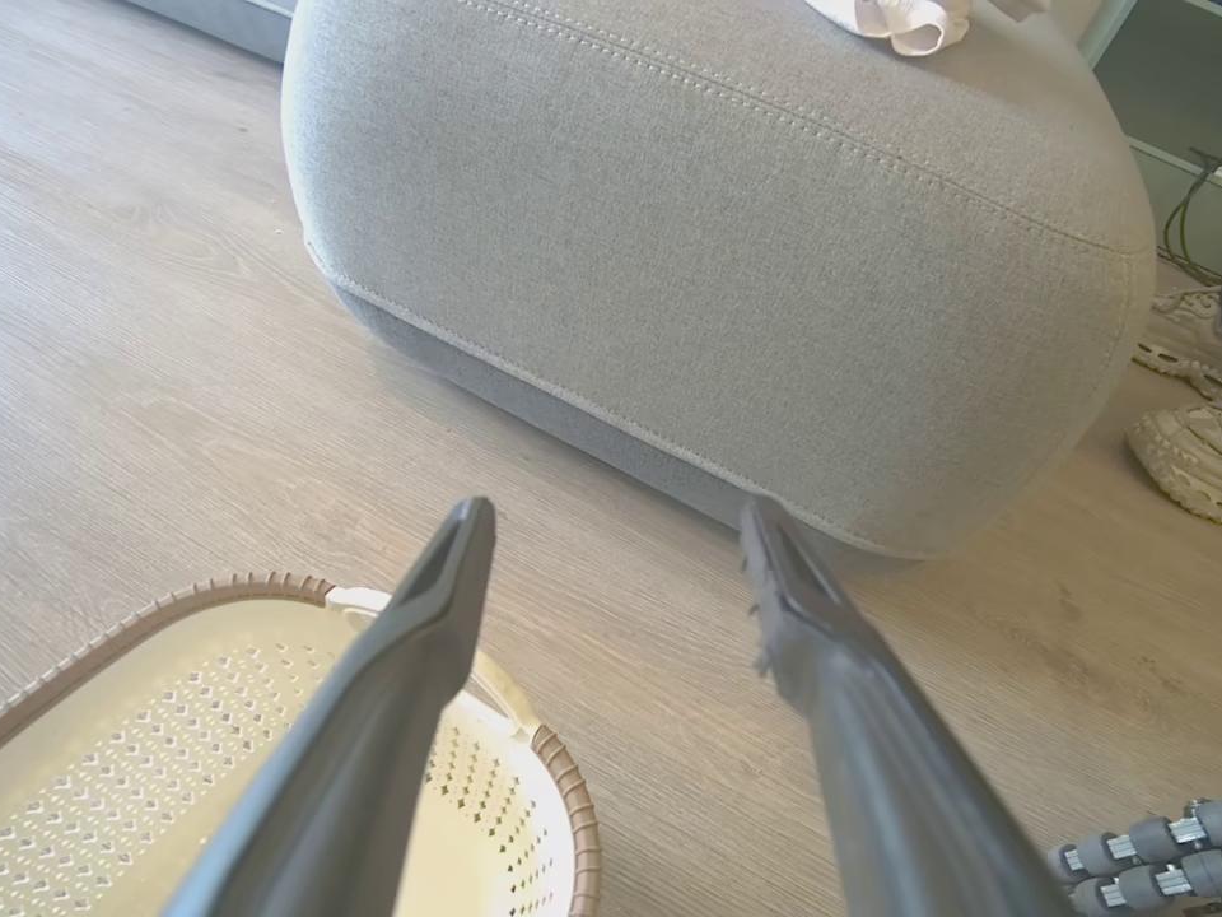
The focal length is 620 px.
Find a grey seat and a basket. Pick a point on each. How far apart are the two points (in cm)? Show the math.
Grey seat: pixel (718, 255), depth: about 34.6 cm
Basket: pixel (80, 766), depth: about 26.0 cm
Gap across the image: about 37.7 cm
Depth gap = 34.6 - 26.0 = 8.6 cm
Distance = sqrt(gap across the image^2 + depth gap^2) = sqrt(37.7^2 + 8.6^2) = 38.7 cm
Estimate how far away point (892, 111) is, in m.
0.31
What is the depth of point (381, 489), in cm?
51.3
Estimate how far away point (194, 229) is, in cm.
67.6
